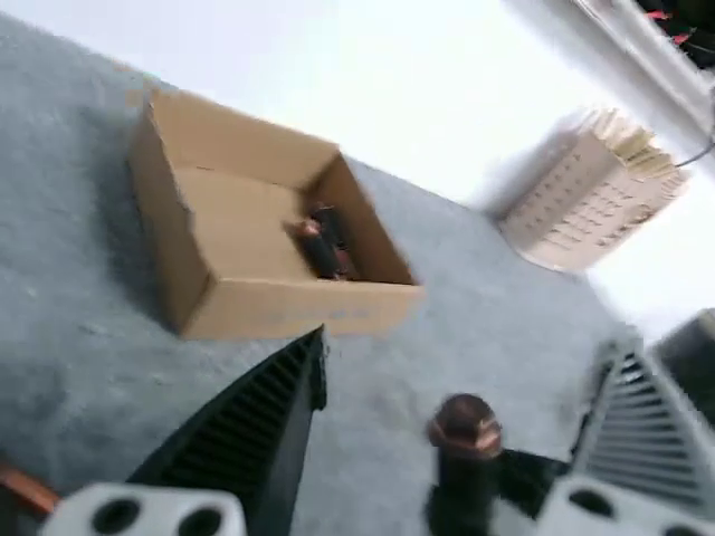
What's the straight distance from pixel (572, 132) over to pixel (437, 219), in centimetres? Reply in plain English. The real-world distance between pixel (572, 132) and pixel (437, 219) is approximately 20.0 centimetres.
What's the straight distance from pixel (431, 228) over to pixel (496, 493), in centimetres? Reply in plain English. The real-world distance between pixel (431, 228) and pixel (496, 493) is approximately 40.9 centimetres.
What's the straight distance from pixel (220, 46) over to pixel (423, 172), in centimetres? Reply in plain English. The real-world distance between pixel (220, 46) and pixel (423, 172) is approximately 26.2 centimetres.
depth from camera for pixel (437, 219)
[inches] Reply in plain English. Along the camera's viewing axis, pixel (437, 219) is 22.1 inches out.
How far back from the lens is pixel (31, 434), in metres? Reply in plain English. The camera sees pixel (31, 434) at a depth of 0.193 metres.
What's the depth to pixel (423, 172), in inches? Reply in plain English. The camera sees pixel (423, 172) at a depth of 22.9 inches.
